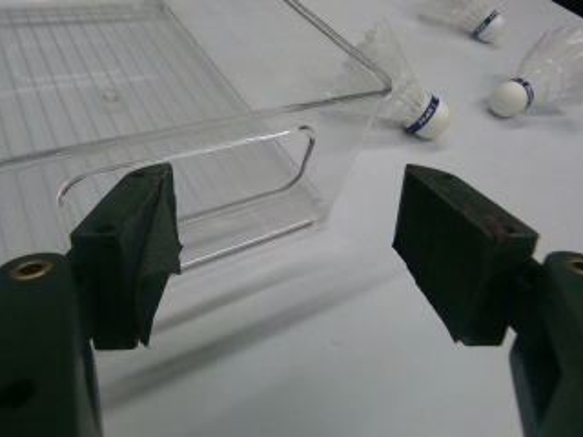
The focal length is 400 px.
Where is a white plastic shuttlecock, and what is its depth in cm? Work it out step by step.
Position in the image: (558, 79)
Edges: (525, 57), (577, 102)
Size in the image = √((577 − 525)² + (102 − 57)²) = 69 px
True size ≈ 5.4 cm
Depth = focal length × true size / size in the image = 400 × 5.4 / 69 = 31.3 cm
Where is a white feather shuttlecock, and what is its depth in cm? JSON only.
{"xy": [414, 108], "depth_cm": 25.0}
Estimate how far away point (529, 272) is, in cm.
7.8
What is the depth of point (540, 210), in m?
0.241
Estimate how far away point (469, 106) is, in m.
0.310
